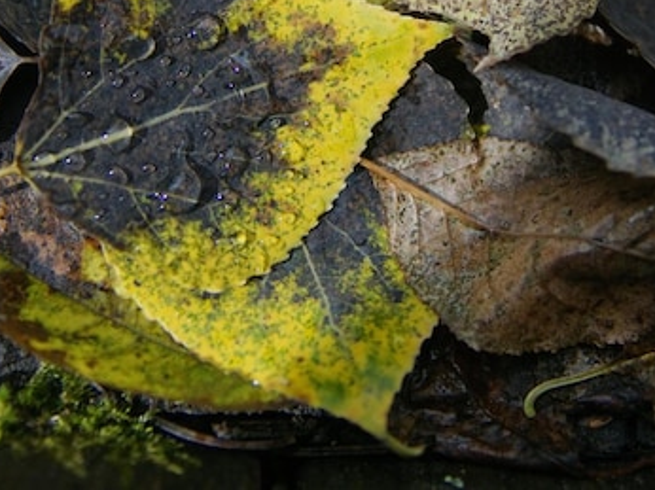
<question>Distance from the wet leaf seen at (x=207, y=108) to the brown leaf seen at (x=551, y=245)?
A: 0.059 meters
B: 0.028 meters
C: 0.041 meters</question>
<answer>C: 0.041 meters</answer>
